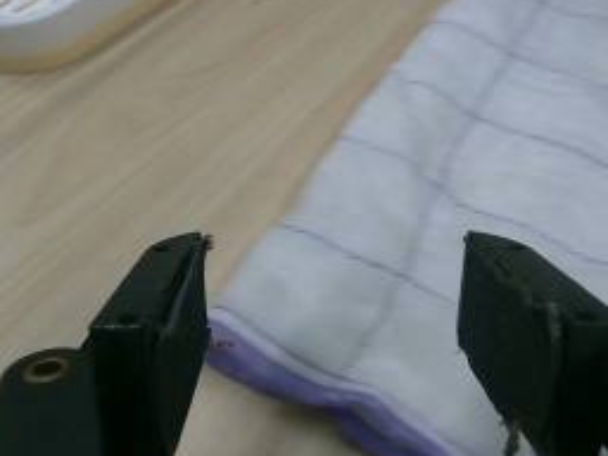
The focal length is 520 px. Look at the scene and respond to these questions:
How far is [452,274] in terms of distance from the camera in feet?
0.573

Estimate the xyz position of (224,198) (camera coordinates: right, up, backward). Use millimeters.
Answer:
(-29, 11, -190)

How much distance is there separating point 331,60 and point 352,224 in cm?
9.3

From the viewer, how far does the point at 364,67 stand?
236 millimetres

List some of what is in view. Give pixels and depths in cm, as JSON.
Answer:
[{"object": "white cloth", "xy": [528, 174], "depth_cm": 20.1}]

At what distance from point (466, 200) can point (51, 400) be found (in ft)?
0.537

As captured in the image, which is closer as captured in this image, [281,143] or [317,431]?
[317,431]

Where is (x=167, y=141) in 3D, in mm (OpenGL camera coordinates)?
(-55, 35, -206)

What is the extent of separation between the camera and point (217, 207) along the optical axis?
0.617 ft

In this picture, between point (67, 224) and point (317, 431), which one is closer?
point (317, 431)

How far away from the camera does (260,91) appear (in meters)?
0.225

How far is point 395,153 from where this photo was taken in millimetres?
206

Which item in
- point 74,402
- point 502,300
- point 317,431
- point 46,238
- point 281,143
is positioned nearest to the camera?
point 74,402

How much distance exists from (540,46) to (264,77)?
133 mm

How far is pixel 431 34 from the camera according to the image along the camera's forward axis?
0.251 m

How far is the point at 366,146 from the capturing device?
20.8 cm

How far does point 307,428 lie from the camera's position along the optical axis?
14.4 cm

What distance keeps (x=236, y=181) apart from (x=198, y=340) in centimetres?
11.3
